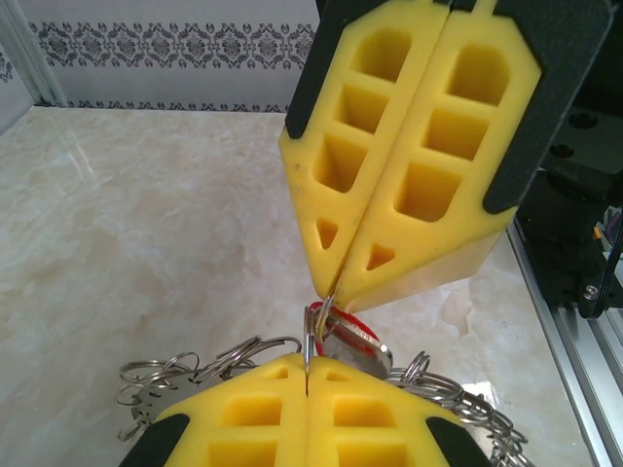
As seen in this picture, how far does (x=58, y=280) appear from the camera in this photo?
1.260 ft

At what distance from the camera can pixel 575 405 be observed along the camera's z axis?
0.952 feet

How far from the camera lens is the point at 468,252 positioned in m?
0.07

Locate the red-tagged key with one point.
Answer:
[358,338]

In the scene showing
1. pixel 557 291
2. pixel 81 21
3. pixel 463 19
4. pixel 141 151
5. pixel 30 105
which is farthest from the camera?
pixel 30 105

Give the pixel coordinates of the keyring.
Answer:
[201, 374]

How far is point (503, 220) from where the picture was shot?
6.8 centimetres

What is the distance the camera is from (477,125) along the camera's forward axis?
0.07 m

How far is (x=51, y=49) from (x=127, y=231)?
448 mm

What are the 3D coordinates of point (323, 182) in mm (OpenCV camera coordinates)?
(4, -12, 86)

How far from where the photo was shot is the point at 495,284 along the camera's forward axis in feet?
1.21

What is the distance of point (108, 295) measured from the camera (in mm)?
370

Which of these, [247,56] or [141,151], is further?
[247,56]

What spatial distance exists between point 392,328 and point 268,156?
0.975 ft

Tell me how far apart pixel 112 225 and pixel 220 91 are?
1.132 feet

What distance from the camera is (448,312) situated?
1.146ft

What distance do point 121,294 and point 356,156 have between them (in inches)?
13.95

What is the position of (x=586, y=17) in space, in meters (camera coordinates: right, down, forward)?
(0.047, -0.037, 0.064)

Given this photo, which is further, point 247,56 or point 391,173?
point 247,56
